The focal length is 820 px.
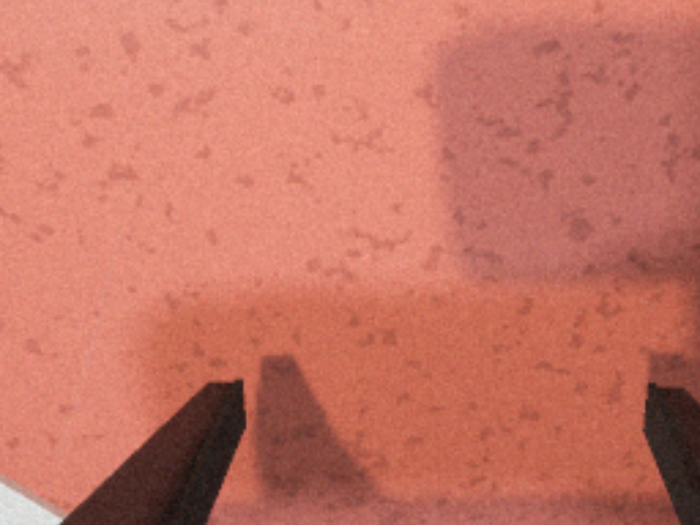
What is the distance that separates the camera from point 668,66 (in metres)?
0.140

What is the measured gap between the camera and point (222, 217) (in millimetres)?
156

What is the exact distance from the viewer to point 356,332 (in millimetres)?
171

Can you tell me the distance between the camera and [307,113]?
0.145m

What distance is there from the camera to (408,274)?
16.3 centimetres

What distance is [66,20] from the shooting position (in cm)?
13.6

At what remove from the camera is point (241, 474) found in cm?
19.3

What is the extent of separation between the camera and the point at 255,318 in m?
0.169
